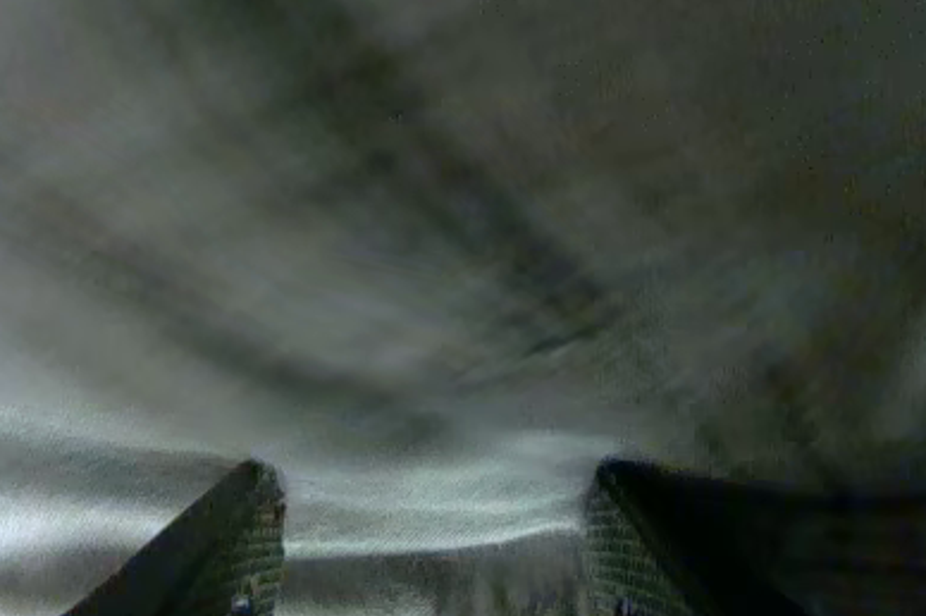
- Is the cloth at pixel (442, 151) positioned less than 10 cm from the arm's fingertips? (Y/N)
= Y.
